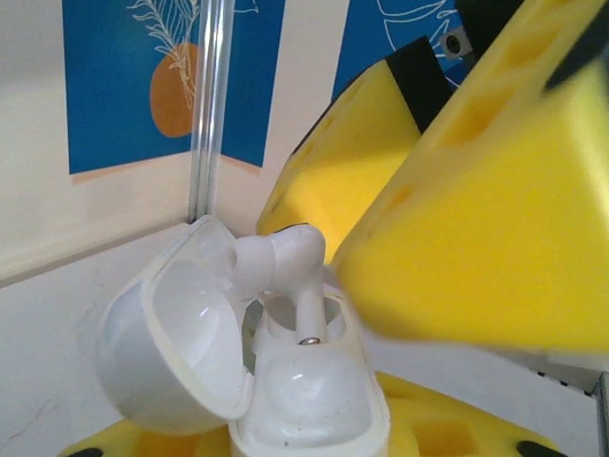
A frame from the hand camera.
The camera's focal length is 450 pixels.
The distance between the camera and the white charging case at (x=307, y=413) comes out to 5.9cm.
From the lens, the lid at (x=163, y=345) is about 4.8cm away.
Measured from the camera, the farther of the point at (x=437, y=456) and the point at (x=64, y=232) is the point at (x=64, y=232).
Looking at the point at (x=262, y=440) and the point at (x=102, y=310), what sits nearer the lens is the point at (x=262, y=440).
